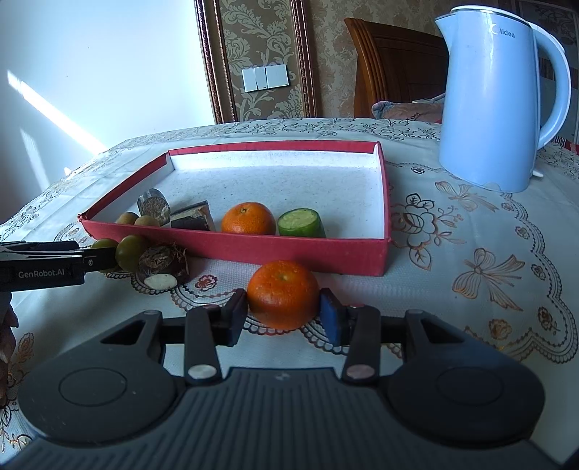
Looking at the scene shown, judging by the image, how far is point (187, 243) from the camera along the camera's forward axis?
207mm

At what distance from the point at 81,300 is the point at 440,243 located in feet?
1.033

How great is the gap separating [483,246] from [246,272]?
19.8 centimetres

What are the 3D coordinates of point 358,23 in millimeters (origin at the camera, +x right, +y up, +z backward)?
(338, 907, -898)

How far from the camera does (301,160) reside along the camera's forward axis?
33.7 cm

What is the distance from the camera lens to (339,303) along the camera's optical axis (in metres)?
0.112

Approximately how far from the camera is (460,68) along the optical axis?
0.232m

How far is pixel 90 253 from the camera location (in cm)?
17.1

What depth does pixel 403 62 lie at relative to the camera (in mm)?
1009

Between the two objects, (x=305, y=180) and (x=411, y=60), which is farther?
(x=411, y=60)

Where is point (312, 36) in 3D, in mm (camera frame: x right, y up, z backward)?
(126, 791, -898)

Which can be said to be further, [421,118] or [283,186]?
[421,118]

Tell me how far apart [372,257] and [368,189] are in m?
0.126

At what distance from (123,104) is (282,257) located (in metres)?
0.956

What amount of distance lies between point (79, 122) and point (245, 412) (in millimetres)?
1113

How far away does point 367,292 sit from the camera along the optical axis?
16.9 centimetres

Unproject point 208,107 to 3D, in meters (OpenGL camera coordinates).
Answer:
(-0.265, 0.441, -0.883)

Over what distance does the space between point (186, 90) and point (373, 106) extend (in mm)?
734

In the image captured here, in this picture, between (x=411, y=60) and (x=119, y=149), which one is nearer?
(x=119, y=149)

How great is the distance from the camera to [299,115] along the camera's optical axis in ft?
3.348

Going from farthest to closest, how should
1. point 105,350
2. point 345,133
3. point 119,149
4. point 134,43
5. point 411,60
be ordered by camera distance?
point 411,60 → point 134,43 → point 119,149 → point 345,133 → point 105,350

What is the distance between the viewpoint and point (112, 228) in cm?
22.8

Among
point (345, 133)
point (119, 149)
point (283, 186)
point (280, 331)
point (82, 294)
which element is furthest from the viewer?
point (119, 149)
